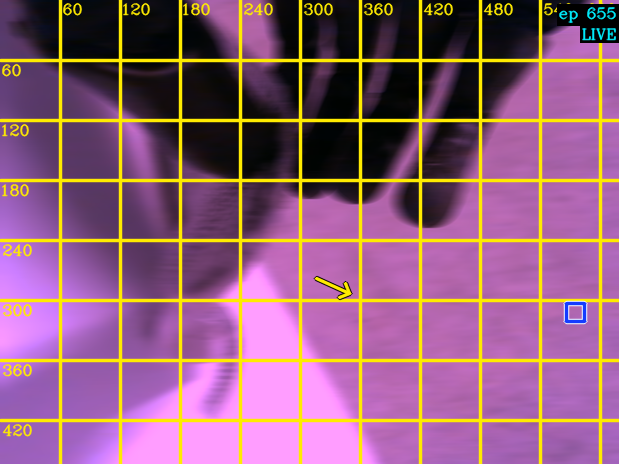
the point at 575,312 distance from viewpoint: 522 millimetres.
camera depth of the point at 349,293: 621 millimetres.
